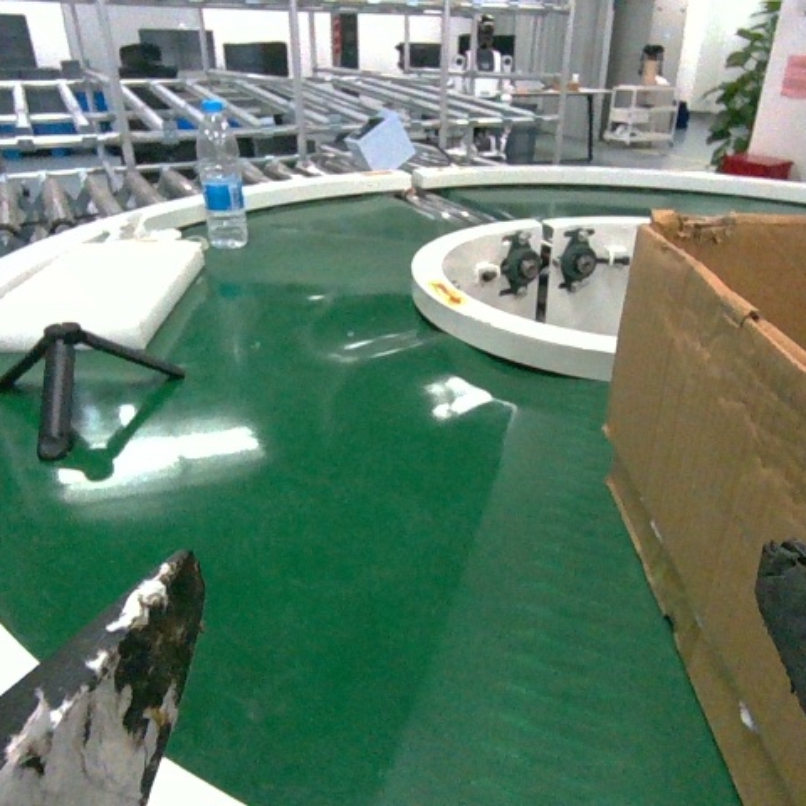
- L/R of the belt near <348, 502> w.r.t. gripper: left
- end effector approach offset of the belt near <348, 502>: 32.5cm
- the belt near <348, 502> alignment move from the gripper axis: 6.8cm left and 24.1cm down
